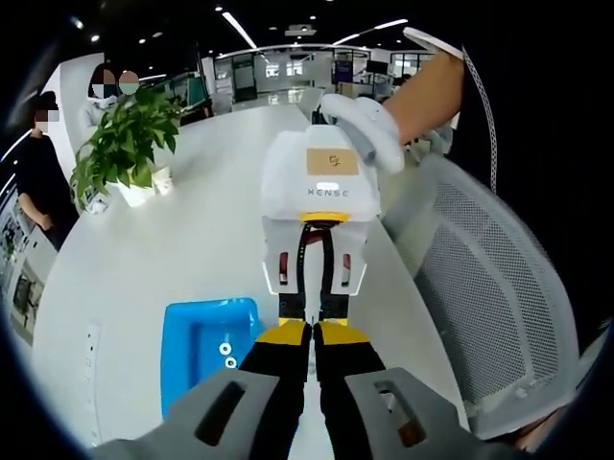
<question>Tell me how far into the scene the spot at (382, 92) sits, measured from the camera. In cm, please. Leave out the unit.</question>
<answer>367.2</answer>
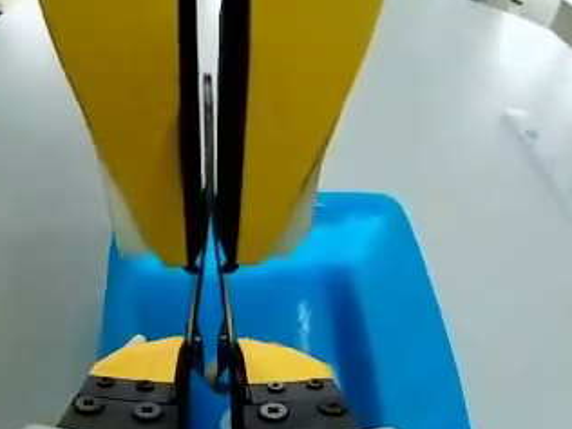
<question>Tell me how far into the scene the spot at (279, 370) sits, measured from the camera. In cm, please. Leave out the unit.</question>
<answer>9.2</answer>
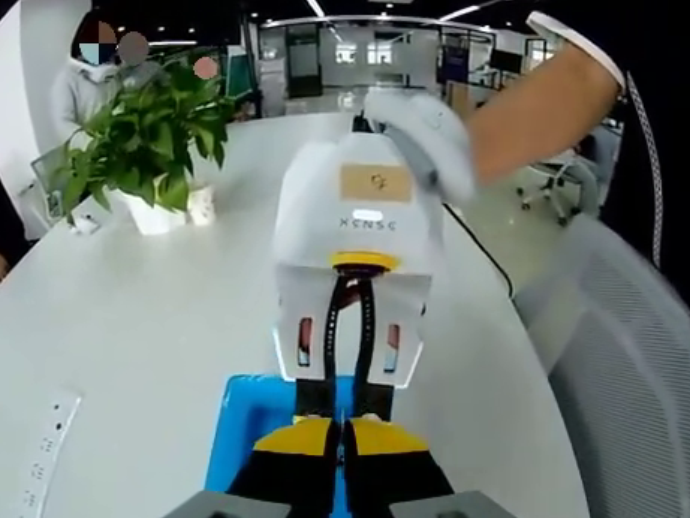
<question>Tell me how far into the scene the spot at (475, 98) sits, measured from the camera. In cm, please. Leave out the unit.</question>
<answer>389.3</answer>
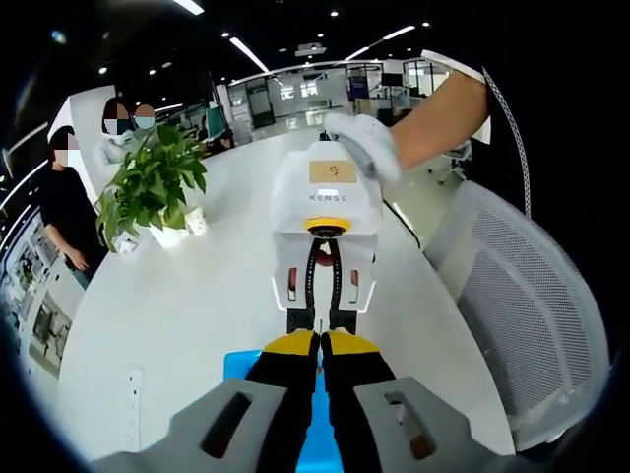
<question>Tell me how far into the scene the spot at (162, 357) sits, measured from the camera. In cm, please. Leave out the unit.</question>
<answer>25.2</answer>
